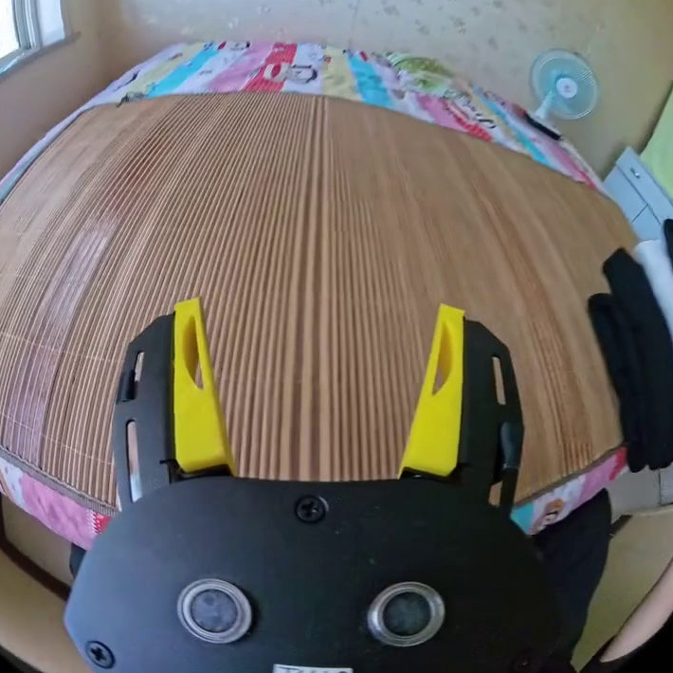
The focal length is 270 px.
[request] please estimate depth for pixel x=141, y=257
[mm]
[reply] 190 millimetres
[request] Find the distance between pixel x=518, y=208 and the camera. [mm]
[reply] 331 millimetres
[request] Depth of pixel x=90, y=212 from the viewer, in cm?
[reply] 19.9 centimetres
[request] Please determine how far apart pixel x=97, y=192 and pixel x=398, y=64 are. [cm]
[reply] 90.7 centimetres
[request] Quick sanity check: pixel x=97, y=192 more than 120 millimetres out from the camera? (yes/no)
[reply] yes
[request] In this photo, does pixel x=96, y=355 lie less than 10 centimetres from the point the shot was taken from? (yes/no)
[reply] no
